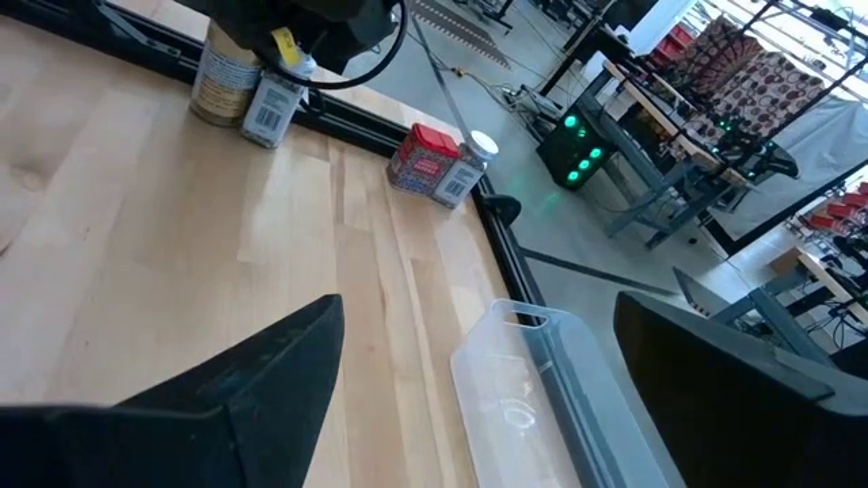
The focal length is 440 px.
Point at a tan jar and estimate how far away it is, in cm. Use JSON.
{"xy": [220, 79], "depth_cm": 44.4}
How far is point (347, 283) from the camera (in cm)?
43.5
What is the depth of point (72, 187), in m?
0.343
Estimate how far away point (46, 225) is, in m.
0.314
